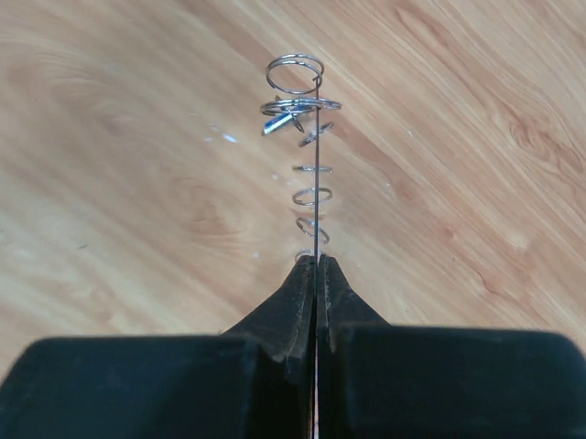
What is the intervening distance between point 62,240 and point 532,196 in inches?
13.36

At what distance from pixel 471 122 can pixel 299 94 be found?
13.2 centimetres

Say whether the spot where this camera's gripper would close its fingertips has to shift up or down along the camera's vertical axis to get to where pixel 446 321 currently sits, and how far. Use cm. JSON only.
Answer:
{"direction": "down", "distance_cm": 6.3}

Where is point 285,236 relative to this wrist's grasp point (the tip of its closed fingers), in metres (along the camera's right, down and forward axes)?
(-0.008, -0.006, 0.120)

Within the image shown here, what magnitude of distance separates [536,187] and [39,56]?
0.36 m

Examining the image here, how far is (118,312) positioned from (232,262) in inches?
3.03

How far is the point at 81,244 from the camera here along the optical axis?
24.6 cm

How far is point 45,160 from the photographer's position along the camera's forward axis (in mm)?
237

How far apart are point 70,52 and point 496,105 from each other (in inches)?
11.43

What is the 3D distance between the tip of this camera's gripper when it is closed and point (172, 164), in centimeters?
13.8

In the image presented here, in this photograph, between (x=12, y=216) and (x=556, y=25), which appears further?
(x=556, y=25)

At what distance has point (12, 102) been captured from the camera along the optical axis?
23.1cm

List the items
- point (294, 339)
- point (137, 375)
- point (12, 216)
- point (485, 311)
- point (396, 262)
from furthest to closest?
point (485, 311), point (396, 262), point (12, 216), point (294, 339), point (137, 375)

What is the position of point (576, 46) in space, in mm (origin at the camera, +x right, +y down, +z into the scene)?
(227, -139, 298)

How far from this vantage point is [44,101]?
0.768 ft

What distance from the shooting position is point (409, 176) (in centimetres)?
28.2

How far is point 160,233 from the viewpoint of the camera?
25.4 centimetres

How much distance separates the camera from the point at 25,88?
23.1 centimetres

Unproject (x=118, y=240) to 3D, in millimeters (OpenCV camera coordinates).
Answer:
(-108, 13, 250)

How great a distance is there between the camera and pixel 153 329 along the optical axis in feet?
0.85

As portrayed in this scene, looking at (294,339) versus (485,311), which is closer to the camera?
(294,339)

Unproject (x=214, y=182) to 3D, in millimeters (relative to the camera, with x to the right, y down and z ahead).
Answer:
(-50, -24, 257)

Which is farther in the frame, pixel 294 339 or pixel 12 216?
pixel 12 216

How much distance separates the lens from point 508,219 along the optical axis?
303 millimetres

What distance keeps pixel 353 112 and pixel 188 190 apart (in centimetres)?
12.3

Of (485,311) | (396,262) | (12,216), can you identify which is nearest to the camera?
(12,216)

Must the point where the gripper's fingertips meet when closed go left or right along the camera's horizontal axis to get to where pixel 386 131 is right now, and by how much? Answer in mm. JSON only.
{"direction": "right", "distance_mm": 64}
